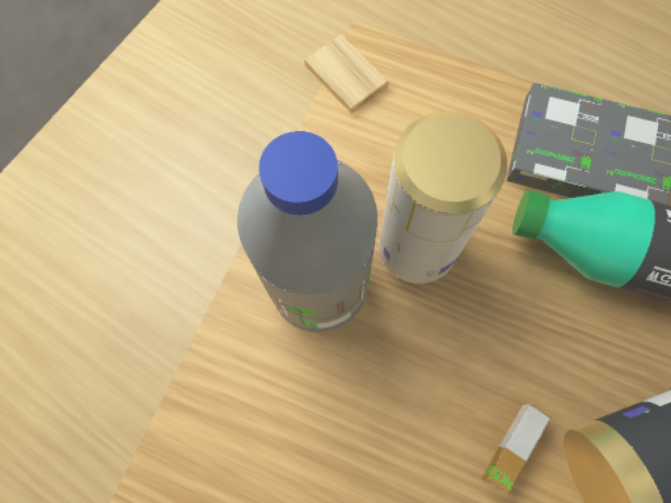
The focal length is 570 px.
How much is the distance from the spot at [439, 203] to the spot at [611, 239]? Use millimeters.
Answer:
139 millimetres
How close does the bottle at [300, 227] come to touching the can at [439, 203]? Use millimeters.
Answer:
12 millimetres
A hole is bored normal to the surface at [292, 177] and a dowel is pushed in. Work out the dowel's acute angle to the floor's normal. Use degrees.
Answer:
0°
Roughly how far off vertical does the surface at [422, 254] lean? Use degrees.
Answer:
0°
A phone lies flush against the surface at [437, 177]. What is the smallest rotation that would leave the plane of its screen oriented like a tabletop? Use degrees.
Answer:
0°
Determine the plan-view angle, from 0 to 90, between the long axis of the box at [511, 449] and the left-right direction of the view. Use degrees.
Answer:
55°
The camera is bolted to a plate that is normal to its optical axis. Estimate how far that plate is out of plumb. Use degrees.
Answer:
72°
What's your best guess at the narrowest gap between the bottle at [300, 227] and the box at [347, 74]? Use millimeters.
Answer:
98 millimetres
